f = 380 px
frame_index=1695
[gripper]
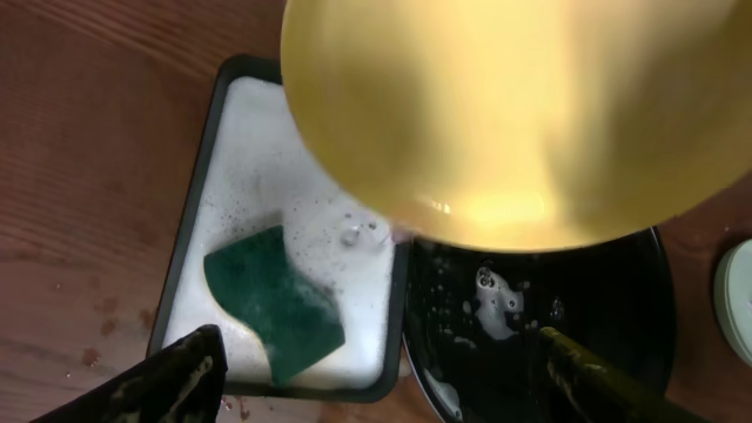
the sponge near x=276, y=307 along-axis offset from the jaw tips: 16.6 centimeters
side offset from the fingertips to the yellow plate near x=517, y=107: right: 6.3 centimeters
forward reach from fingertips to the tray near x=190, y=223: 20.1 centimeters
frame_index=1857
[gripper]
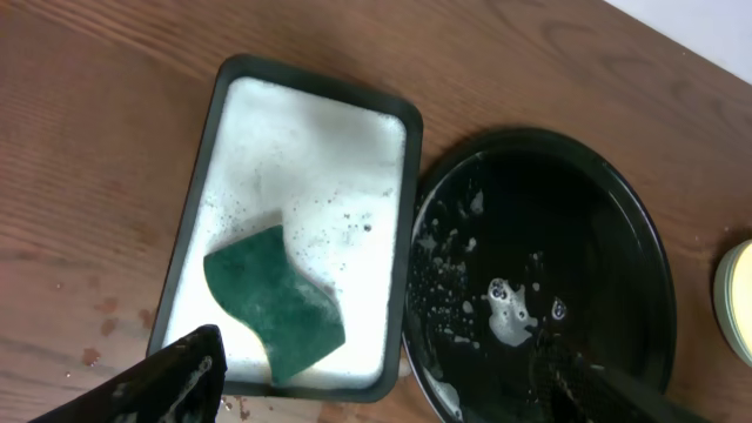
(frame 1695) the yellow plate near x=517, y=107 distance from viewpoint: 17.0 centimeters
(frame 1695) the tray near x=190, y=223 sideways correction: left: 15.2 centimeters
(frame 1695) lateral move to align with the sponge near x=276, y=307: left: 7.9 centimeters
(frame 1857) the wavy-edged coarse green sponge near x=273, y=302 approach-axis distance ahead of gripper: 16.8 centimeters
